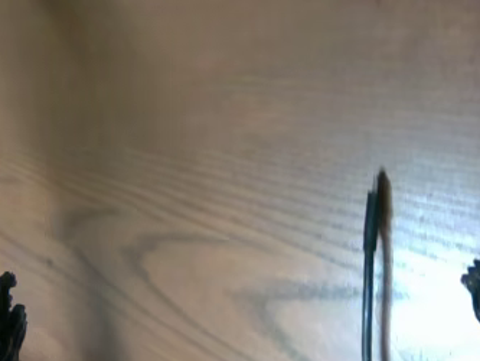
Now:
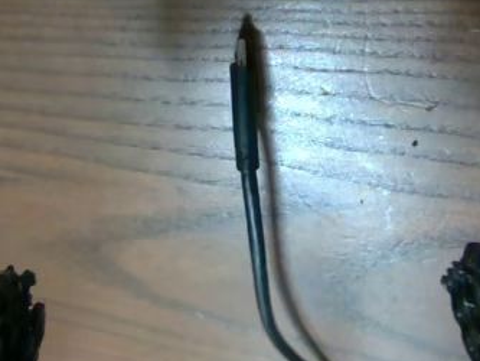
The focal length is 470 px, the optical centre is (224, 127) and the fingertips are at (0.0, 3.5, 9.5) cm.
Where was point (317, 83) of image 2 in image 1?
[417, 211]
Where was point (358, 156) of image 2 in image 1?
[437, 262]
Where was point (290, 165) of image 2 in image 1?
[397, 263]
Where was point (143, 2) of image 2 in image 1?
[330, 153]
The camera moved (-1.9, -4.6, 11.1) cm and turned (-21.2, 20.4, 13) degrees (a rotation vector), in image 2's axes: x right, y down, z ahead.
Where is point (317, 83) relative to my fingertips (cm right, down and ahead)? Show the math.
Same point in image 1: (417, 211)
Lens distortion: small
With the camera's turn undone = (417, 211) rotated by (21.2, -20.4, -13) degrees = (234, 10)
Shift in x = 234 - 317 = -83 px
Pixels from centre = 234 - 224 = 10 px
Depth = (focal length × move right - pixels from centre × move ahead) / shift = (470 × (-1.9) - 10 × 11.1) / (-83) = (-893 - 111) / (-83) = -1004 / (-83) = 12.1 cm
Right of the camera = (x - centre x) × depth / focal length = (317 - 224) × 12.1 / 470 = 2.4 cm
Down from the camera = (y - centre y) × depth / focal length = (83 - 127) × 12.1 / 470 = -1.1 cm
Offset = (right, down, depth) - fingertips = (2.4, -1.1, 12.1) - (0.0, 3.5, 9.5) = (2.4, -4.6, 2.6) cm
Between the fingers? no
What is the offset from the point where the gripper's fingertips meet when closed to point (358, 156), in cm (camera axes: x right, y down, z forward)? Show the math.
Same point in image 1: (437, 262)
Lens distortion: small
With the camera's turn undone = (437, 262) rotated by (21.2, -20.4, -13) degrees = (257, 53)
Shift in y = 53 - 156 = -103 px
Pixels from centre = 53 - 127 = -74 px
Depth = (focal length × move down - pixels from centre × move ahead) / shift = (470 × (-4.6) - (-74) × 11.1) / (-103) = (-2162 - (-821.4)) / (-103) = -1340.6 / (-103) = 13.0 cm
Right of the camera = (x - centre x) × depth / focal length = (358 - 224) × 13.0 / 470 = 3.7 cm
Down from the camera = (y - centre y) × depth / focal length = (156 - 127) × 13.0 / 470 = 0.8 cm
Offset = (right, down, depth) - fingertips = (3.7, 0.8, 13.0) - (0.0, 3.5, 9.5) = (3.7, -2.7, 3.5) cm
Between the fingers? no
